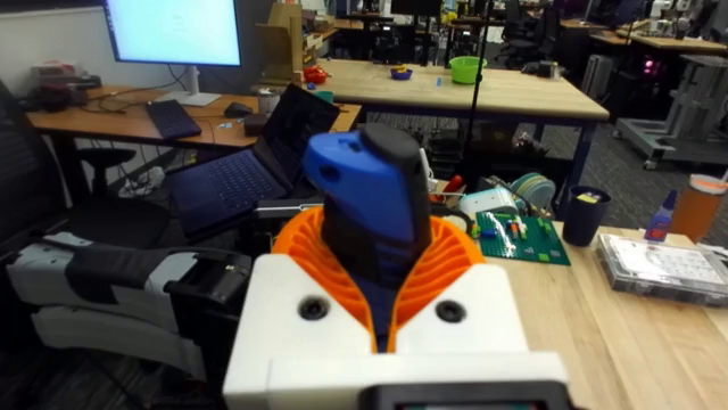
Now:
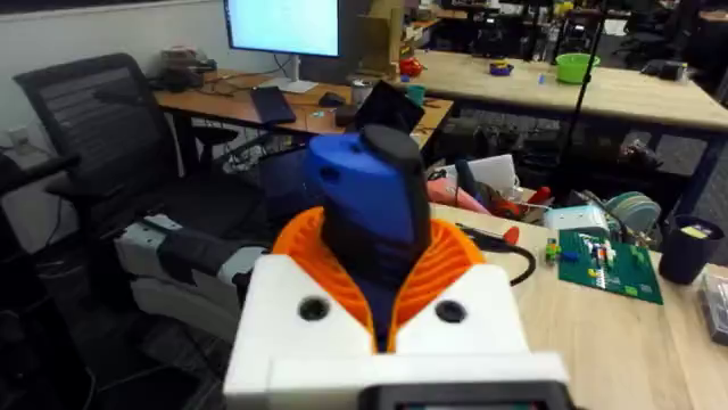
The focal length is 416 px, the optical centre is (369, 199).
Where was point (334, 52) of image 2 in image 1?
[236, 62]
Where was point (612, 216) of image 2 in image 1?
[518, 196]
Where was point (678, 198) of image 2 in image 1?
[564, 180]
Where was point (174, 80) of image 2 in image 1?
[50, 98]
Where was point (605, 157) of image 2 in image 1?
[501, 150]
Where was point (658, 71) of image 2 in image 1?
[535, 70]
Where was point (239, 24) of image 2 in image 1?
[125, 35]
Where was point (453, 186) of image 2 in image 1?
hidden
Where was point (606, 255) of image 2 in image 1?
[519, 229]
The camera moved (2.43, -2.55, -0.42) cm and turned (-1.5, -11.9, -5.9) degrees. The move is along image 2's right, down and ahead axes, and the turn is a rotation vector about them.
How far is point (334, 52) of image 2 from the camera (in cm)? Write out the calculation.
Match in image 1: (236, 62)
Lens distortion: small
Without the rotation = (236, 62) rotated by (1.5, 11.9, 5.9) degrees = (340, 47)
Disparity in x = 340 - 334 = 6 px, too small to triangulate
Estimated depth ≈ 188.1 cm
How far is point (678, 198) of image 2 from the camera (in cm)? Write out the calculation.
Match in image 1: (564, 180)
Lens distortion: small
Without the rotation = (564, 180) rotated by (1.5, 11.9, 5.9) degrees = (684, 194)
Disparity in x = 684 - 678 = 6 px, too small to triangulate
Estimated depth ≈ 200.8 cm
